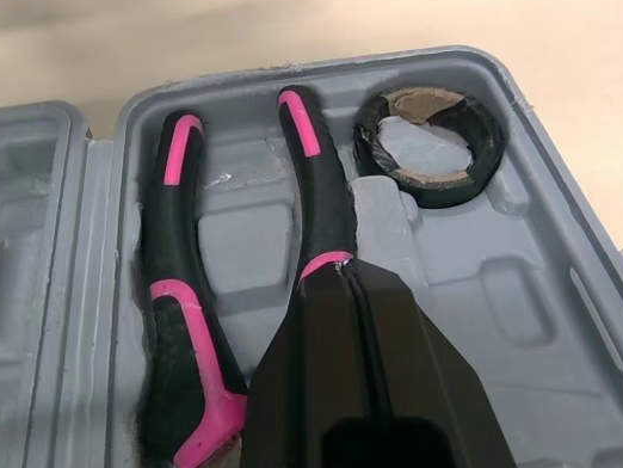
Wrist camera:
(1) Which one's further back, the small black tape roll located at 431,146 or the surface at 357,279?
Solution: the small black tape roll located at 431,146
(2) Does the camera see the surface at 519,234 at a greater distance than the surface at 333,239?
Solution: yep
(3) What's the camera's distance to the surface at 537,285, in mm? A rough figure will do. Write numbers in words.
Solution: one hundred twenty-eight millimetres
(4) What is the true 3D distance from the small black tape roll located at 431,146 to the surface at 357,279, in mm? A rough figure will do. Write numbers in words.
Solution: seventy-seven millimetres
